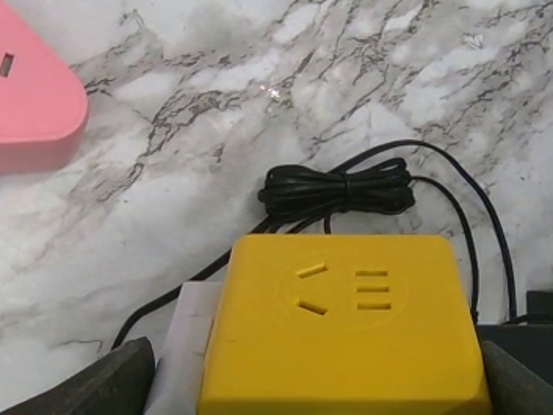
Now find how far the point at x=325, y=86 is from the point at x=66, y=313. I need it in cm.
13.4 centimeters
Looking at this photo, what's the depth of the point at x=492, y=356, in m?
Somewhere near 0.125 meters.
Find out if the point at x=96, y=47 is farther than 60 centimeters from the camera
nope
